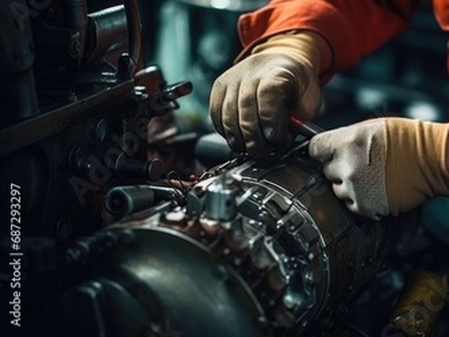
Compute the depth of the white work glove at [387, 164] in camera coordinates. In m, please. Just the number.

1.34

Checking: how far is point [299, 206] from my camera right now, in m? Just the number.

1.26

The glove cuff at [417, 163] — depth, in m? Just the number.

1.35

depth from camera for point [169, 251]
In m, please. Just the number.

1.13

